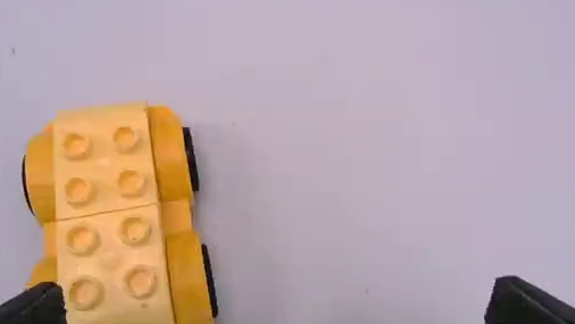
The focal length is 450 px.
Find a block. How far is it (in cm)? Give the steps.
Location: (101, 144)
Opposite edges: (54, 166), (152, 153)
Size in the image = sqrt((152 - 54)**2 + (166 - 153)**2) = 99 px
Actual size ~ 3.2 cm
Distance = focal length * actual size / size in the image = 450 * 3.2 / 99 = 14.5 cm
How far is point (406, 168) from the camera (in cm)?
20.7
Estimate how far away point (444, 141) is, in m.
0.216
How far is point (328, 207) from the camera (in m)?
0.195
